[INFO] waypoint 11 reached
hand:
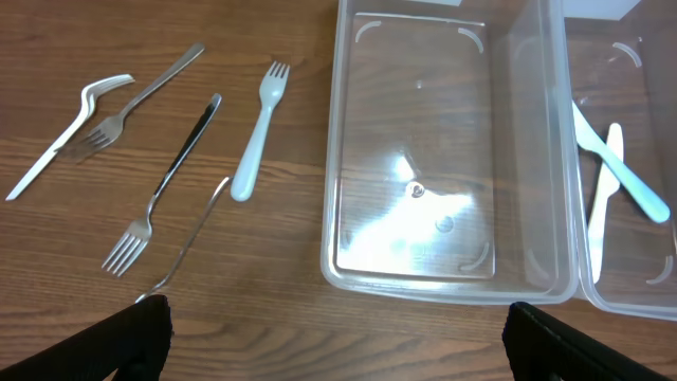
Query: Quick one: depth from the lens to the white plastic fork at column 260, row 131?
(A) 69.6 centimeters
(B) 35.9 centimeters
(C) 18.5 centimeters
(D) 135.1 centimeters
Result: B
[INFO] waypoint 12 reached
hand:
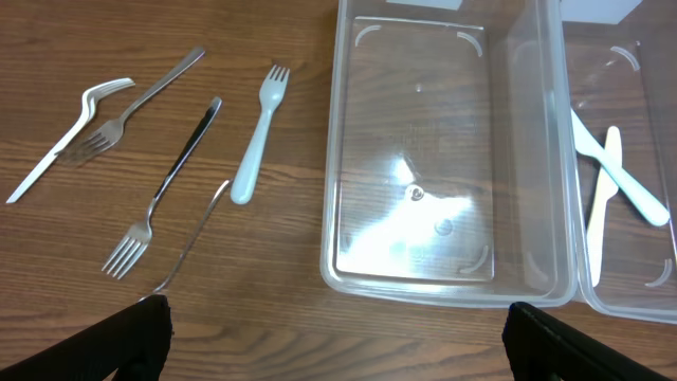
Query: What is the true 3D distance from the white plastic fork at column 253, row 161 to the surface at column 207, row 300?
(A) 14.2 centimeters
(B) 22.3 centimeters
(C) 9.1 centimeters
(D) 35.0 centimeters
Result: A
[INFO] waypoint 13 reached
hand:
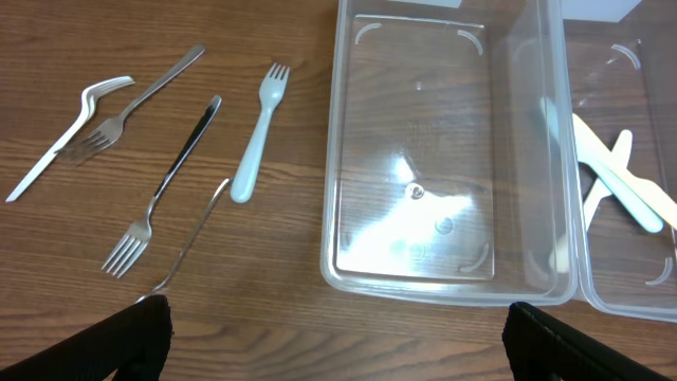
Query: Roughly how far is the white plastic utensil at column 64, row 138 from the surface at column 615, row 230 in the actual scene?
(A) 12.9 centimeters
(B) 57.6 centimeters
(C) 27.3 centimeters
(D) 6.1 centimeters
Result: B
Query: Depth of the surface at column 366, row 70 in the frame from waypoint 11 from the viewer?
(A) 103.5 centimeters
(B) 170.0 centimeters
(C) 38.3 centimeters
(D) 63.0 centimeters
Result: C
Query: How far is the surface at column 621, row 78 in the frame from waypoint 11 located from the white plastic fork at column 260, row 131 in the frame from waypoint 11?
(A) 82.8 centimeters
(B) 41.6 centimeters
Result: B
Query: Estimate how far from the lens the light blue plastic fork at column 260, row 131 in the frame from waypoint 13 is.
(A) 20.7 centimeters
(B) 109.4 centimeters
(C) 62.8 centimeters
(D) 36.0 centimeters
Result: D
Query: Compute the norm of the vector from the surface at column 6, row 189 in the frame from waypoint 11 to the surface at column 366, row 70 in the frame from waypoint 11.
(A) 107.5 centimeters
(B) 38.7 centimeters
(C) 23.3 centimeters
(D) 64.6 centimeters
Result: B
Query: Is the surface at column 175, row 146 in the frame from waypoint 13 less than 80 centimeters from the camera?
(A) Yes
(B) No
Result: A
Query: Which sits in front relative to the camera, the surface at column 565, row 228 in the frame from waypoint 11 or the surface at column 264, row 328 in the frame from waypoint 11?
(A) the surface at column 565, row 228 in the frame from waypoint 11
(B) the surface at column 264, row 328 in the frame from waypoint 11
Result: A
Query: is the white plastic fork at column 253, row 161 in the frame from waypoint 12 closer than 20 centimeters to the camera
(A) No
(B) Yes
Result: A
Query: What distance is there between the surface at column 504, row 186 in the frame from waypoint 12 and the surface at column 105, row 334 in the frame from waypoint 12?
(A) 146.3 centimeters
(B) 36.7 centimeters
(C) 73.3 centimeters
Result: B
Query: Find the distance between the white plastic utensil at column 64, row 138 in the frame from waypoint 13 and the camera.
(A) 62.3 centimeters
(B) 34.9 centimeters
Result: B
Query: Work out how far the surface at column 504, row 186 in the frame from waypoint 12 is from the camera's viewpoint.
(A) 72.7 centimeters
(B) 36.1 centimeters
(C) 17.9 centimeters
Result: B
